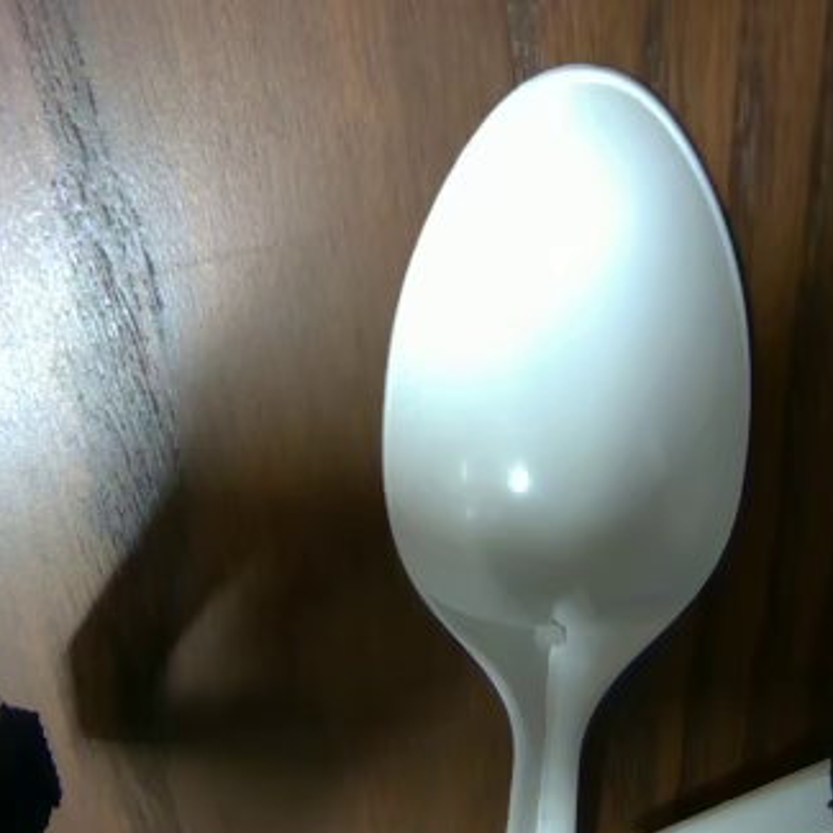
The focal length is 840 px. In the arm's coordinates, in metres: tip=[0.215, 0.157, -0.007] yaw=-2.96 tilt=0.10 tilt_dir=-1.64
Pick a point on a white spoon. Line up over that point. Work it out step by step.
White spoon: at (570, 342)
Spot straight below the gripper: (422, 716)
Offset right in the image ≈ 0.015 m
Offset up in the image ≈ 0.046 m
Image right, in the arm's axes = (cos(yaw), sin(yaw)) = (cos(-2.96), sin(-2.96)) = (-0.984, -0.181)
Image up, in the arm's axes = (-sin(yaw), cos(yaw)) = (0.181, -0.984)
Move = offset right · image right + offset up · image up = 0.015 · (-0.984, -0.181) + 0.046 · (0.181, -0.984) = (-0.006, -0.048) m
Target = tip + move = (0.215, 0.157) + (-0.006, -0.048) = (0.209, 0.109) m
Length of the move = √((-0.006)² + (-0.048)²) = 0.048 m
Lined up already (within 0.02 m)? 0.048 ≥ 0.02, so no
